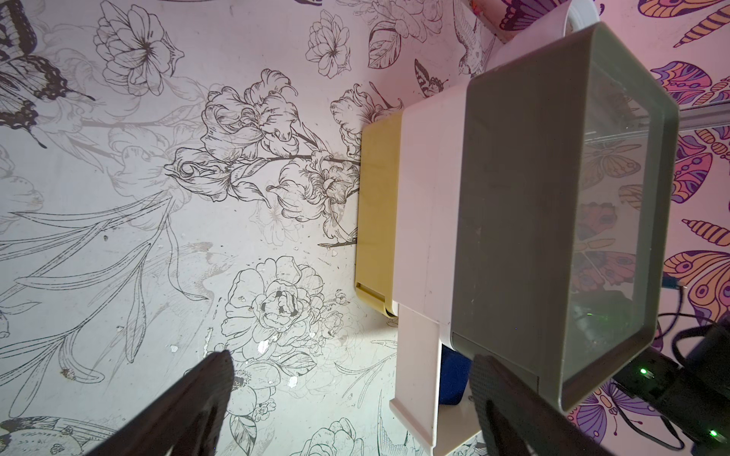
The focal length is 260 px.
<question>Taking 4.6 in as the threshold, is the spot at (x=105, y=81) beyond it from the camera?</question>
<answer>Yes.</answer>
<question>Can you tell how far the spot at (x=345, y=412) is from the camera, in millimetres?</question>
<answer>329 mm.</answer>
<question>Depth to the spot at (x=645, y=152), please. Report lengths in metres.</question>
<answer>0.205 m.</answer>
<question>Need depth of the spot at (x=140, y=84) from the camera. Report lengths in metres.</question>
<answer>0.208 m.</answer>
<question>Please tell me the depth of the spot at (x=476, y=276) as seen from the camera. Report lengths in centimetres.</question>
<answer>17.6 cm.</answer>
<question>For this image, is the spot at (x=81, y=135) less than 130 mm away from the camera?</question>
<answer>No.</answer>
